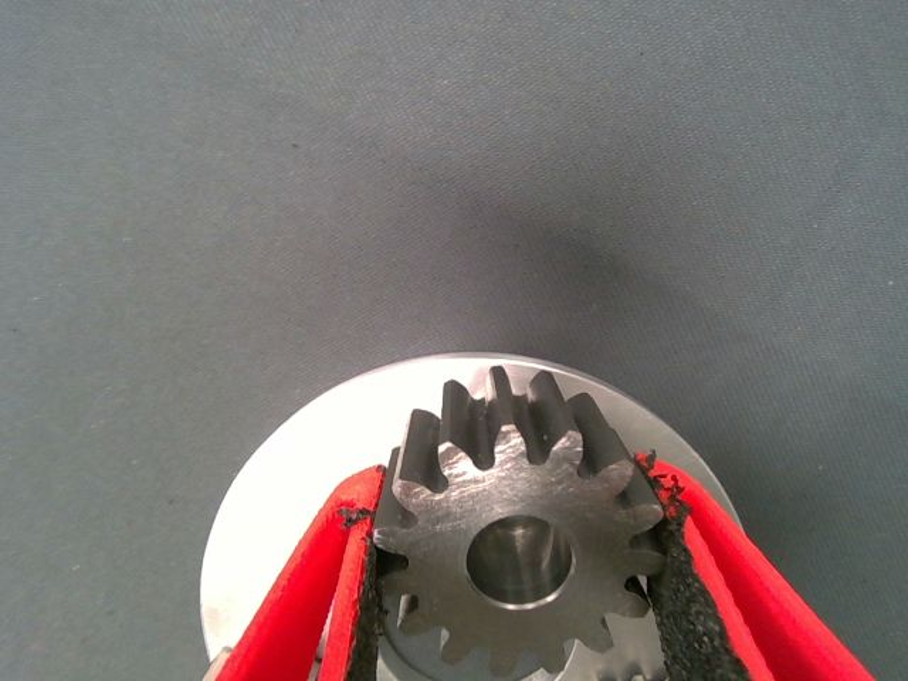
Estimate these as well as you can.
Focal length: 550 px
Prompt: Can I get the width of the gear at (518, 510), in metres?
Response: 0.039 metres

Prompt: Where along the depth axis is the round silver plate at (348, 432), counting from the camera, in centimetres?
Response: 12.6 centimetres

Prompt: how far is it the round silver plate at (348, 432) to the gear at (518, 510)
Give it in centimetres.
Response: 6.3 centimetres

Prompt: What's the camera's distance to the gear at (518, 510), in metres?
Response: 0.073 metres

